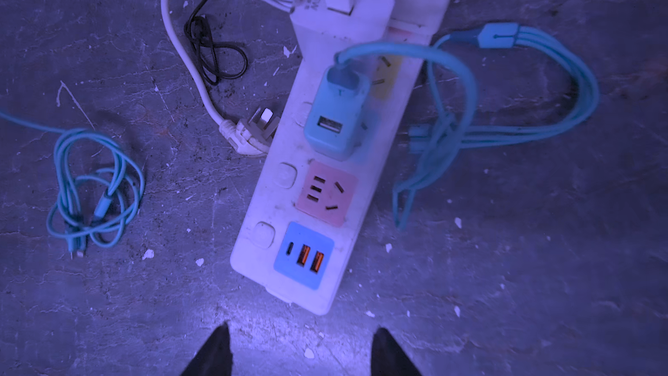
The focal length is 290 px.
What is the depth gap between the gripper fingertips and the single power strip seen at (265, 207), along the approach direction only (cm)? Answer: 10.8 cm
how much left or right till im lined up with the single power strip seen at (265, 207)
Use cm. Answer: 3.0 cm left
